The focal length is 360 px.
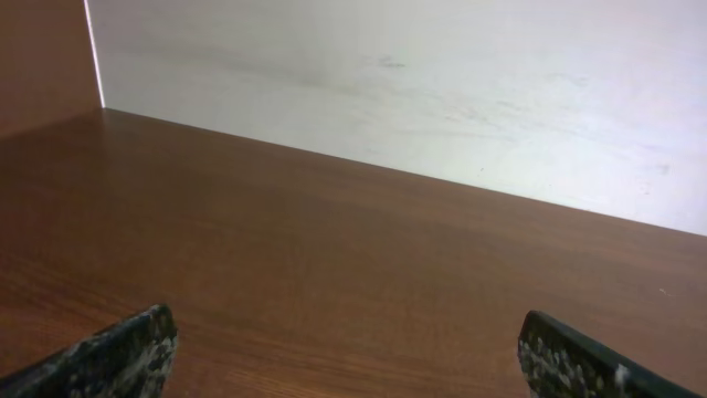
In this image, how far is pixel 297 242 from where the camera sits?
410 millimetres

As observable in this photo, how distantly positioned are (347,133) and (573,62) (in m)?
0.35

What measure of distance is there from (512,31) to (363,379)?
1.620 feet

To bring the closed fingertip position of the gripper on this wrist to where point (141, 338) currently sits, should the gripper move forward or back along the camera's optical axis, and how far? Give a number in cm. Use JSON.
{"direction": "back", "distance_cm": 1.7}

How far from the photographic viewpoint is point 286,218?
17.68 inches

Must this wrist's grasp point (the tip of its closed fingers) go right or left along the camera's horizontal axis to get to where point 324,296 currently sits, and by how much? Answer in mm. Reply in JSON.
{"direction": "left", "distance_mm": 28}

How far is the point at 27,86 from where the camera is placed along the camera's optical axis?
0.53 meters

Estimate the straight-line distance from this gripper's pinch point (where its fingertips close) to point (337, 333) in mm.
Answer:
229

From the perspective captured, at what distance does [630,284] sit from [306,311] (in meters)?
0.40

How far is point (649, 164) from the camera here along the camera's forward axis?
0.56 metres

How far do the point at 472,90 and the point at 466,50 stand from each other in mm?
59

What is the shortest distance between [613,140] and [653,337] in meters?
0.31

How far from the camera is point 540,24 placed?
1.633ft

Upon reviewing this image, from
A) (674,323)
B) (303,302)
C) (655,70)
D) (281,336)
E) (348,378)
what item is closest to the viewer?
(348,378)

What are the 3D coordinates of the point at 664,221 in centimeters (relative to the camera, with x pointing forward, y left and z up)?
(59.8, -52.3, -3.7)

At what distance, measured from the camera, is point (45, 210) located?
1.267 feet

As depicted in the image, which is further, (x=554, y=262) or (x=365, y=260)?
(x=554, y=262)

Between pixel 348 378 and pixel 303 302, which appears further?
pixel 303 302

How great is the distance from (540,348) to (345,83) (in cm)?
54.5

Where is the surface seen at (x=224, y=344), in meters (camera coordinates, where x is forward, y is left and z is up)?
(0.281, 0.102, -0.114)

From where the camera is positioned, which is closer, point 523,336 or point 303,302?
point 523,336

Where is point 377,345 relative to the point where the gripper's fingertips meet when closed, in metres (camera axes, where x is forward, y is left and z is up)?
(0.210, -0.021, -0.090)

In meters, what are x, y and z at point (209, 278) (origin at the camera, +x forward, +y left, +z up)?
(0.340, 0.138, -0.074)

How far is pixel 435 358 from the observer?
0.30 meters

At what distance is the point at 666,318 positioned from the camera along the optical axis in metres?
0.40

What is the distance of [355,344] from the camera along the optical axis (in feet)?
0.99

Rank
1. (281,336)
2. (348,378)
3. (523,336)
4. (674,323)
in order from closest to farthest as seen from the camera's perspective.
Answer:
(523,336), (348,378), (281,336), (674,323)
